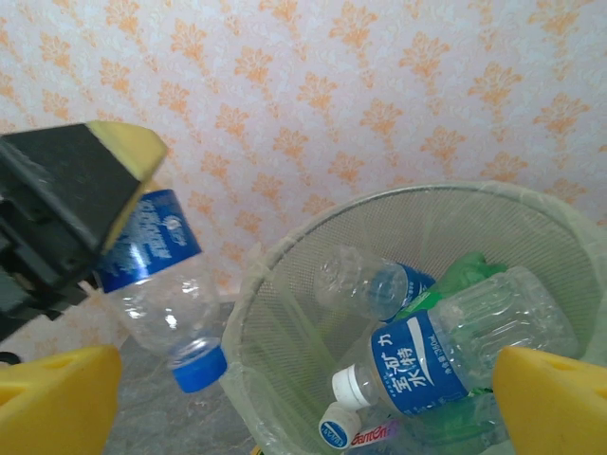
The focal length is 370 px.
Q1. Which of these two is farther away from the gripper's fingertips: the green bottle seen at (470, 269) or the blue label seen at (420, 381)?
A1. green bottle

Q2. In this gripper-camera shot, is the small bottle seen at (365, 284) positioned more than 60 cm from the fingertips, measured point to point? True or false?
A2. false

